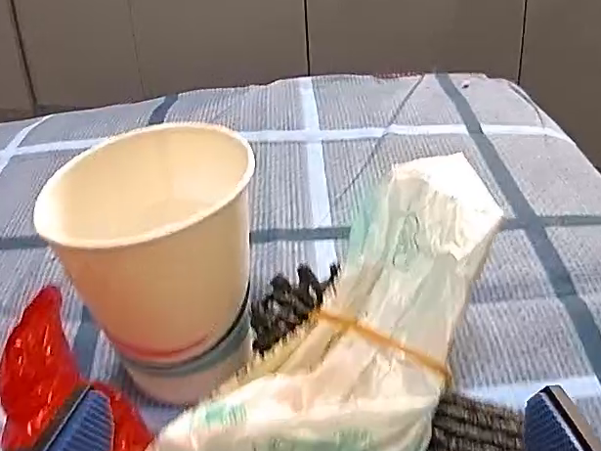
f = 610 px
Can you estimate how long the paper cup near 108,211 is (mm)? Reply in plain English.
Probably 89 millimeters.
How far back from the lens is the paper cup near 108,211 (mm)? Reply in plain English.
Its depth is about 202 millimeters.
